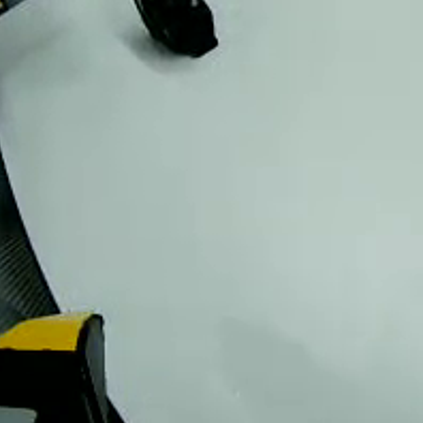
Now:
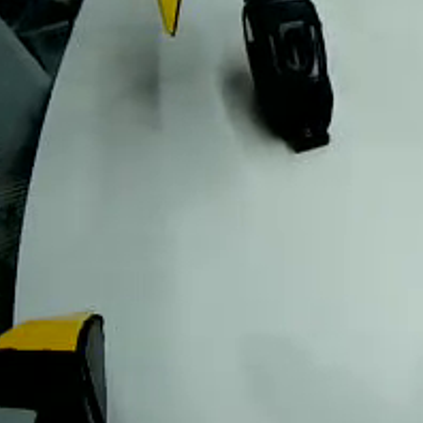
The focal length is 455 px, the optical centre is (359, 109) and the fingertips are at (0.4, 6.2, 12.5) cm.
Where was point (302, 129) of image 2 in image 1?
[195, 42]
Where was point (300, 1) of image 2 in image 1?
out of view
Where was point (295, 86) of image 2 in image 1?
[183, 13]
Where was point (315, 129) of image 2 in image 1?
[205, 38]
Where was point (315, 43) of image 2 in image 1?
out of view
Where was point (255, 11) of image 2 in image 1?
out of view
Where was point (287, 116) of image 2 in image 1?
[184, 34]
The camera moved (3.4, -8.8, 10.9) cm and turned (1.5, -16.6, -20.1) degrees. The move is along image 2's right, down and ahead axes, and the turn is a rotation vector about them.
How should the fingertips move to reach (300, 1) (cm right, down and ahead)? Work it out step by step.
Match in image 1: out of view, so can't triangulate
Depth ≈ 27.7 cm
Right of the camera ≈ -3.7 cm
Down from the camera ≈ -6.8 cm
From the fingertips = (right, down, depth) − fingertips = (-3.7, -6.8, 27.7) − (0.4, 6.2, 12.5) = (-4.1, -13.0, 15.2) cm
Between the fingers? no
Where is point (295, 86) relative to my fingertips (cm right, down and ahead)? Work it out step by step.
Match in image 1: (183, 13)
Lens distortion: too large to triangulate
Depth ≈ 27.6 cm
Right of the camera = (x − centre x) × depth ÷ focal length = (295 − 359) × 27.6 ÷ 455 = -3.9 cm
Down from the camera = (y − centre y) × depth ÷ focal length = (86 − 109) × 27.6 ÷ 455 = -1.4 cm
From the fingertips = (right, down, depth) − fingertips = (-3.9, -1.4, 27.6) − (0.4, 6.2, 12.5) = (-4.3, -7.6, 15.1) cm
Between the fingers? no
